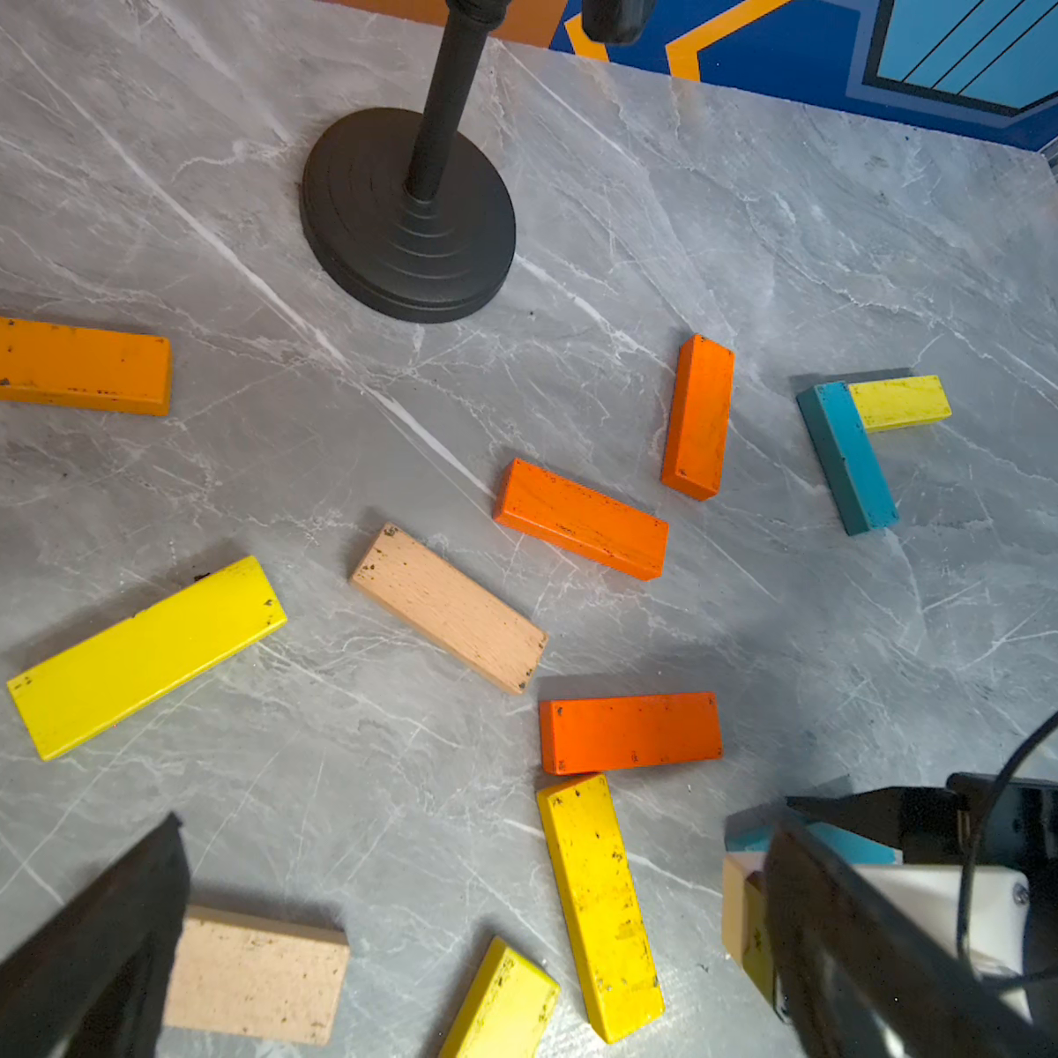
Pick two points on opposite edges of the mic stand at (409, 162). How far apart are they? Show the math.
Physical size ≈ 9.9 cm
Edge pixels: (305, 164), (490, 161)
Size in the image = √((490 - 305)² + (164 - 161)²) = 185 px
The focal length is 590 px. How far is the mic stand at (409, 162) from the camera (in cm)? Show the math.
Distance from the camera = focal length · physical size / size in the image = 590 · 9.9 / 185 = 31.6 cm
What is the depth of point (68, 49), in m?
0.283
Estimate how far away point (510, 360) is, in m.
0.319
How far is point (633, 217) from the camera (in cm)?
37.7
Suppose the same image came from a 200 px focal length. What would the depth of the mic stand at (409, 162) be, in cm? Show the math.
Distance from the camera = focal length · physical size / size in the image = 200 · 9.9 / 185 = 10.7 cm
